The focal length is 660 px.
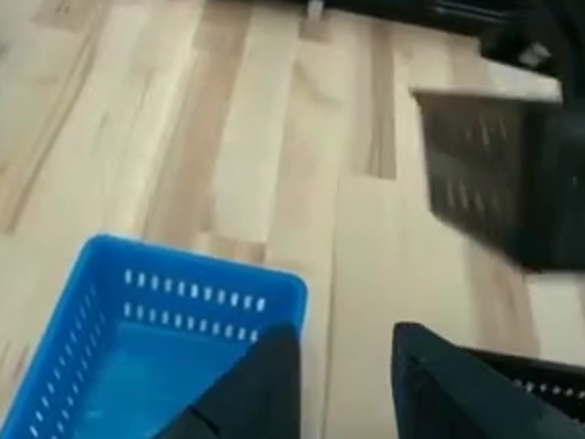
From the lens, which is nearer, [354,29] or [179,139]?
[179,139]

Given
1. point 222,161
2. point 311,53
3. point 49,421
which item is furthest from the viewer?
point 311,53

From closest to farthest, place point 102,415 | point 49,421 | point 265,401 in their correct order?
point 265,401 < point 49,421 < point 102,415

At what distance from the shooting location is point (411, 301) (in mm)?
419

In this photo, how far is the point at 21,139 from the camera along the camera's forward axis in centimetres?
45.5

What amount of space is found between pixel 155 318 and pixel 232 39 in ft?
0.984

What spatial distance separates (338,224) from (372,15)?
0.903 feet

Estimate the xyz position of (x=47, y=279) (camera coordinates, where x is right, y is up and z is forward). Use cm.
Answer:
(-14.4, -3.5, 38.4)

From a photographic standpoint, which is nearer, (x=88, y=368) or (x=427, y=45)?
(x=88, y=368)

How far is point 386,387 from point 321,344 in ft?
0.146

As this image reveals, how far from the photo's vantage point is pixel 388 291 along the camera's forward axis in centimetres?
42.1

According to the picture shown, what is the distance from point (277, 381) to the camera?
82 mm

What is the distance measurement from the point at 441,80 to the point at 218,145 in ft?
0.728

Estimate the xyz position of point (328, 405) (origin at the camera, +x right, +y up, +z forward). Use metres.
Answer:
(0.020, -0.103, 0.362)

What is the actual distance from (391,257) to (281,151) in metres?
0.116

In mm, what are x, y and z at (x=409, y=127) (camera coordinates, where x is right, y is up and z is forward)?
(94, 74, 535)

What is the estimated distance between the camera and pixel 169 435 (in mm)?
68

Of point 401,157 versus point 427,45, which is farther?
point 427,45

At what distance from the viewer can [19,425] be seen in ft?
0.872

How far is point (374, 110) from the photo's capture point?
0.540m

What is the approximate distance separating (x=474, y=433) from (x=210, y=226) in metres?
0.369

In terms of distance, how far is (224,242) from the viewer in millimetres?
425

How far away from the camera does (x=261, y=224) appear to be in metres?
0.440
